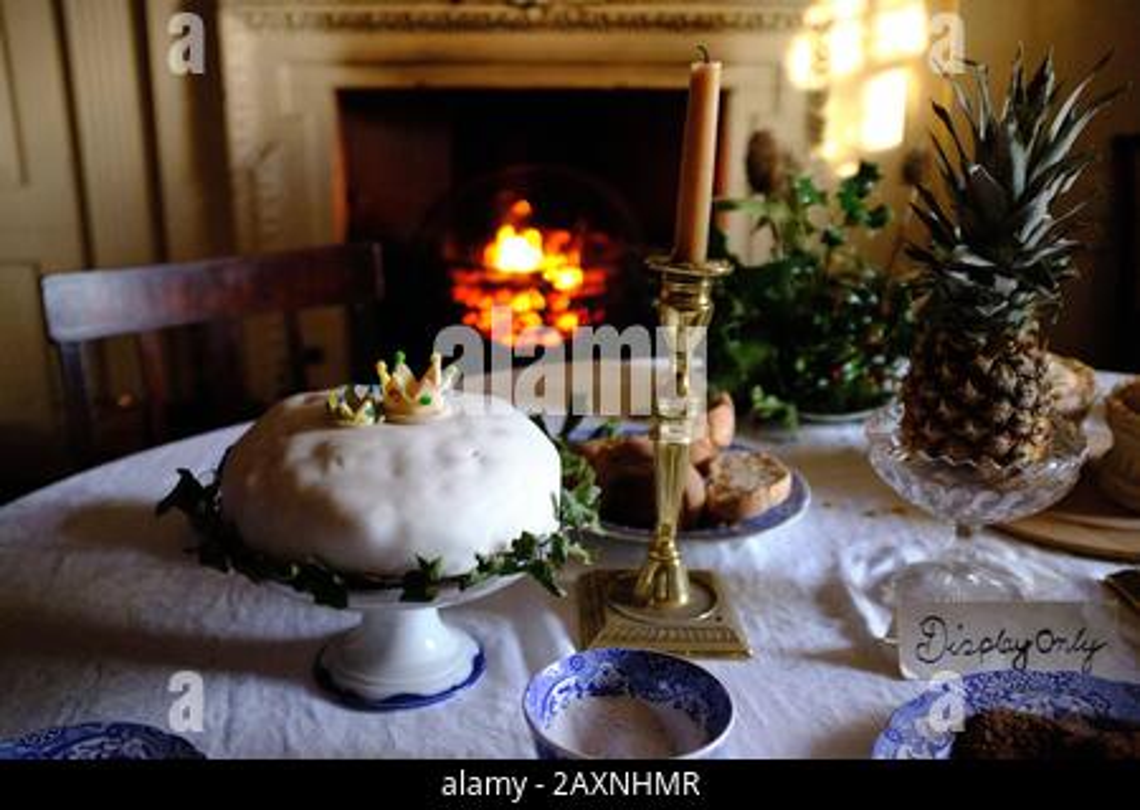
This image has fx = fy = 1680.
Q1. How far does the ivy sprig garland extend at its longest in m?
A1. Roughly 0.250 m.

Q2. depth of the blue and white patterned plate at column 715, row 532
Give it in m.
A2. Roughly 1.273 m.

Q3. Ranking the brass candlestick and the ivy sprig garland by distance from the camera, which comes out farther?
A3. The brass candlestick.

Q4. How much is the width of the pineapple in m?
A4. Roughly 0.112 m.

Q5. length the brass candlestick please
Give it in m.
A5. Roughly 0.268 m.

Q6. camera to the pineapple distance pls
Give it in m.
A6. Roughly 1.225 m.

